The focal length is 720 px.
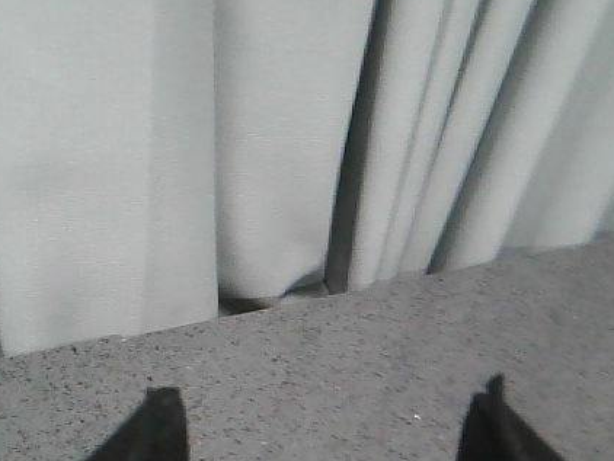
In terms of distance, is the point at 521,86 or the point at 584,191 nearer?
the point at 521,86

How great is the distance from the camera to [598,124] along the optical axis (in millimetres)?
556

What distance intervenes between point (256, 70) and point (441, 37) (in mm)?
110

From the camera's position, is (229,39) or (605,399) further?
(605,399)

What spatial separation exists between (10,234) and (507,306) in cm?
33.8

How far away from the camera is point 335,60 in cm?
41.0

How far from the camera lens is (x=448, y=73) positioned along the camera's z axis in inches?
17.12

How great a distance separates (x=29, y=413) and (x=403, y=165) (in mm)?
262

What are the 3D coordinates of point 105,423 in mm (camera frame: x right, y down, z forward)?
(-102, 98, 367)

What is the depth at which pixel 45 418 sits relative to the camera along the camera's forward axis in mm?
363

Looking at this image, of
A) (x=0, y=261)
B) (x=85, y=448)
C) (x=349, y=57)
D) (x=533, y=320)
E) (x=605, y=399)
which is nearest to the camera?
(x=85, y=448)

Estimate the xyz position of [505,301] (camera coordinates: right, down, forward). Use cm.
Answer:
(14.7, 5.3, 52.6)

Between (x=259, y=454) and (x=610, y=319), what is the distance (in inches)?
12.04

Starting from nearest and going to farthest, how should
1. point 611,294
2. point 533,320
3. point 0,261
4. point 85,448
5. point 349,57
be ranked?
point 85,448 < point 0,261 < point 349,57 < point 533,320 < point 611,294

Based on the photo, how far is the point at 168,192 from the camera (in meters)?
0.381

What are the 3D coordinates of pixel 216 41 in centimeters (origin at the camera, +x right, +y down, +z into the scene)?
(-4.7, -9.8, 37.4)

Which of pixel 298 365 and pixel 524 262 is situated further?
pixel 524 262

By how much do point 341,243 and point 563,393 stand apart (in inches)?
7.05

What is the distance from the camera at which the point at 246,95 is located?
1.331ft

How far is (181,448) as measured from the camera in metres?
0.093

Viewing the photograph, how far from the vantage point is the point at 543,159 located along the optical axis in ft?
1.844

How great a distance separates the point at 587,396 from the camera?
45.5 cm

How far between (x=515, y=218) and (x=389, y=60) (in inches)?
9.04
